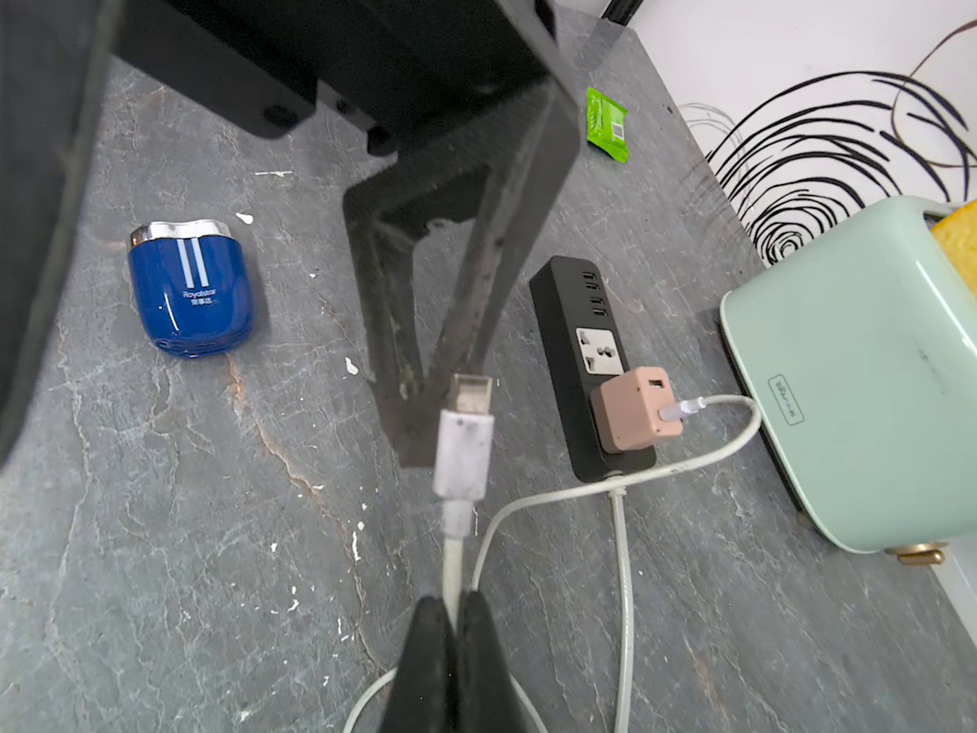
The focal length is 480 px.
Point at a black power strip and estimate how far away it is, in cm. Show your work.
Pixel: (563, 313)
Opposite edges: (550, 375), (625, 356)
Size in pixels = √((625 − 550)² + (375 − 356)²) = 77 px
True size ≈ 5.8 cm
Distance from the camera = focal length × true size ÷ size in pixels = 480 × 5.8 ÷ 77 = 36.2 cm
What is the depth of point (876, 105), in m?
0.491
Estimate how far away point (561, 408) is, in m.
0.343
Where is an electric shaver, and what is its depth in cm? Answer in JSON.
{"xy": [190, 287], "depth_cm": 24.4}
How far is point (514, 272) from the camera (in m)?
0.101
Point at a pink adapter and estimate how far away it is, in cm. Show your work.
Pixel: (633, 417)
Opposite edges: (596, 419), (674, 398)
Size in pixels = √((674 − 596)² + (419 − 398)²) = 81 px
True size ≈ 4.8 cm
Distance from the camera = focal length × true size ÷ size in pixels = 480 × 4.8 ÷ 81 = 28.4 cm
